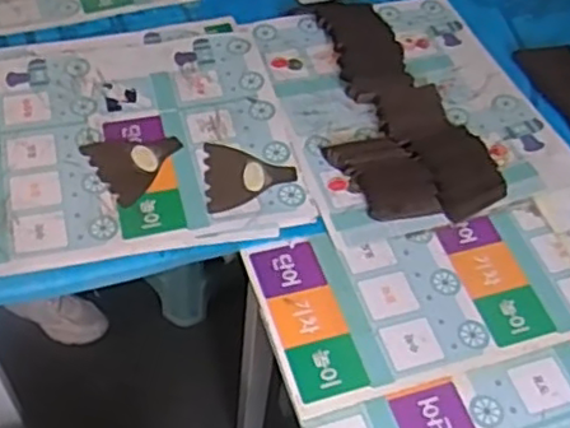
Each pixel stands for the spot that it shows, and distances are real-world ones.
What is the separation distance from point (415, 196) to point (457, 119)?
0.547ft

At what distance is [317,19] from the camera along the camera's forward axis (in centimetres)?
122.8

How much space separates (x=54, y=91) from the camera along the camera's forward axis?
1.102m

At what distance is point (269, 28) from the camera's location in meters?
1.219

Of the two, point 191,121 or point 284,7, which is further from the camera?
point 284,7

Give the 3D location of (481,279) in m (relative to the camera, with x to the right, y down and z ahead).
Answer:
(0.255, 0.085, 0.983)

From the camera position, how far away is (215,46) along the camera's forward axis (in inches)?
46.38

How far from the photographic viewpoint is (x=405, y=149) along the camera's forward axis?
41.86 inches

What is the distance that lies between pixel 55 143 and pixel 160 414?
2.655 ft

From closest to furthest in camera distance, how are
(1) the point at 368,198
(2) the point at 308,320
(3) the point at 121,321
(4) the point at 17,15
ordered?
(2) the point at 308,320 → (1) the point at 368,198 → (4) the point at 17,15 → (3) the point at 121,321

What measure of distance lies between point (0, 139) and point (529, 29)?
2.774ft

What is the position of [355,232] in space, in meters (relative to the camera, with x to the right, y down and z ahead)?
(0.094, 0.025, 1.009)

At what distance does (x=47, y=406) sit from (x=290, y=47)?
0.963m

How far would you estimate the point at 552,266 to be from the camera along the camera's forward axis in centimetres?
99.7

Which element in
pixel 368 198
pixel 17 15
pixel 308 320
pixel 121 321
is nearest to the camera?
pixel 308 320

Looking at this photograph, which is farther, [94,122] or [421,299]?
[94,122]

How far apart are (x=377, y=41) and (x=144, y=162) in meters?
0.430

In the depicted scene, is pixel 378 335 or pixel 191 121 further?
pixel 191 121

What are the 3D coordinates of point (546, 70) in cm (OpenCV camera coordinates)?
(41.2, -22.6, 119.9)

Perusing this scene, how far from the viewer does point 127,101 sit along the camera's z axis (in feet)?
3.637

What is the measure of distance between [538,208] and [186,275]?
2.749 ft

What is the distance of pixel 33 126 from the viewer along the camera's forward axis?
106.1 cm

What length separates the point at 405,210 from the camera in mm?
1027
